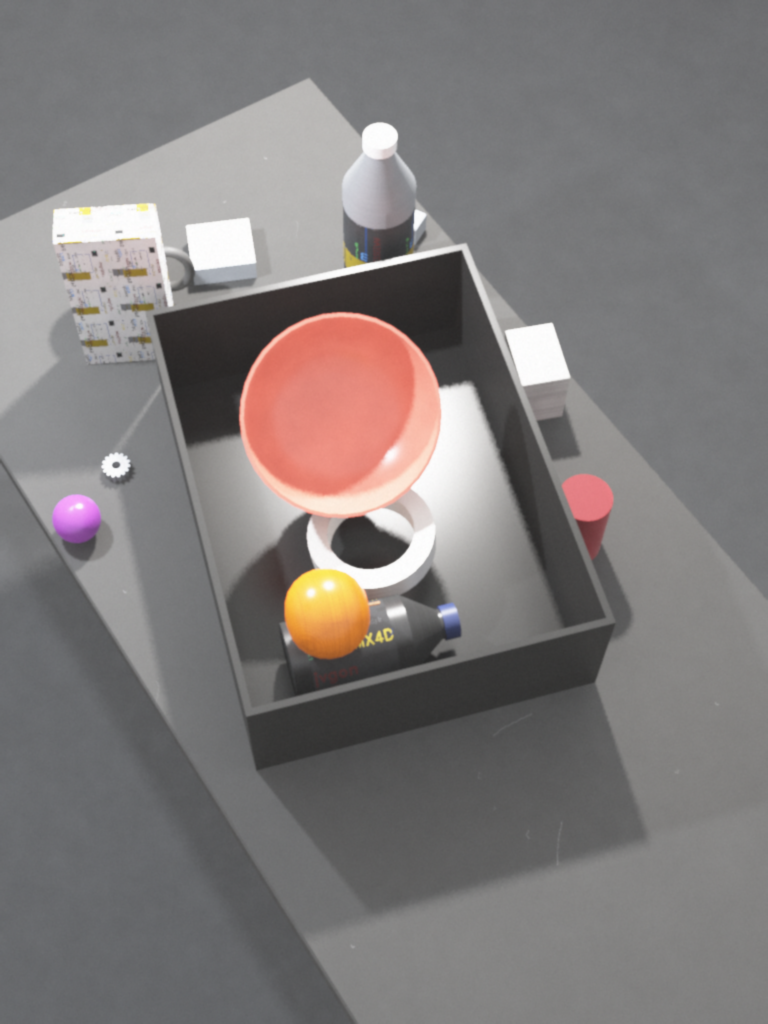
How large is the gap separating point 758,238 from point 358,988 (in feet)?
5.430

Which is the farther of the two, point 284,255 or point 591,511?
point 284,255

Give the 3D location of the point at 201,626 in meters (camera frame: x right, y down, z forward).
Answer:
(-0.160, 0.101, 1.291)

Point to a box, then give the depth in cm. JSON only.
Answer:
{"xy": [222, 251], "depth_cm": 146.8}

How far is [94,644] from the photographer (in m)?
2.051

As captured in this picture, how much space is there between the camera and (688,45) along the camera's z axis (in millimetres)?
2649

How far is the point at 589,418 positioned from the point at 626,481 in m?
0.076

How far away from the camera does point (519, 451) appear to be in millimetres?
1317

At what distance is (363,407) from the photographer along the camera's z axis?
1.292 metres

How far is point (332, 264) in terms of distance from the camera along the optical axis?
149.4 cm

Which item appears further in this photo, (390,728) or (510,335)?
(510,335)

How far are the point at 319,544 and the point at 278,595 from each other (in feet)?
0.227

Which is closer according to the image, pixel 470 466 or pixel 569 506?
pixel 569 506

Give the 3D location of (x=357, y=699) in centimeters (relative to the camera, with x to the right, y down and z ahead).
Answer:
(-2.1, 14.7, 115.4)

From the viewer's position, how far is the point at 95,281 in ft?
4.336

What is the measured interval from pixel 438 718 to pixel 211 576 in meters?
0.229

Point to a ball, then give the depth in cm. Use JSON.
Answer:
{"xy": [76, 519], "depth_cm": 129.8}

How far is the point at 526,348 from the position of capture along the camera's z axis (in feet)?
4.477

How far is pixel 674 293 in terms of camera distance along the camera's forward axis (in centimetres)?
236.9
